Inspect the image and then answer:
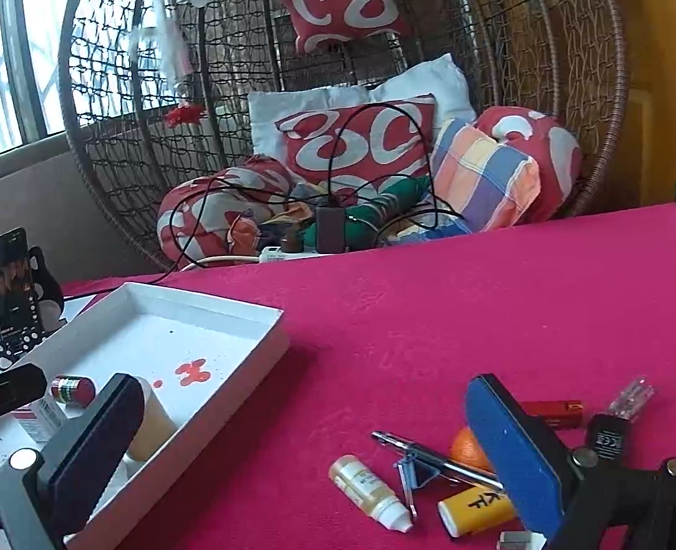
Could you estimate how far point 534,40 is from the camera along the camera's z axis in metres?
0.618

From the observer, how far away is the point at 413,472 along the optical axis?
7.69 inches

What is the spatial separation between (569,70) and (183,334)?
0.760 m

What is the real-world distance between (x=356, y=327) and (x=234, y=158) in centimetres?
69.8

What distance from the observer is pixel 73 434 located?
0.226 feet

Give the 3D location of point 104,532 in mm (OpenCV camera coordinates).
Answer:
(-137, 160, 163)

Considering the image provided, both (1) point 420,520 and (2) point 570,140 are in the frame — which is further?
(2) point 570,140

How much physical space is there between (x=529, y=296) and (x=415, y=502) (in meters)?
0.228

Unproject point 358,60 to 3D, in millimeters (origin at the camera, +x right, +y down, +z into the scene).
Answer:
(70, -605, 969)

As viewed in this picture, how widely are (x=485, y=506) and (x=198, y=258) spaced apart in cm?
49.3

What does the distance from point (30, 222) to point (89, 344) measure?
38.3 centimetres

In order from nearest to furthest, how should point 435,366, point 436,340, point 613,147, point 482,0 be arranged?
point 435,366 < point 436,340 < point 613,147 < point 482,0

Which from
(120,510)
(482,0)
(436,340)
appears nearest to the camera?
(120,510)

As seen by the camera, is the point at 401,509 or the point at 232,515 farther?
the point at 232,515

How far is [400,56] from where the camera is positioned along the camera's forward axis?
935 mm

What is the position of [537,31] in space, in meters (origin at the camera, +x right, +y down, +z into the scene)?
(0.426, -0.492, 0.599)

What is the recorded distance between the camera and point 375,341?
1.100ft

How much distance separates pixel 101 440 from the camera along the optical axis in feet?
0.247

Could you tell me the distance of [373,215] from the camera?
625 millimetres

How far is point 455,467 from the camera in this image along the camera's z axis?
18.4 centimetres

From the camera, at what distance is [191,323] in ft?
1.312

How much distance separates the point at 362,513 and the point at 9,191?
2.460 feet

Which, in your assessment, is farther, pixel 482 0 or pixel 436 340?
pixel 482 0
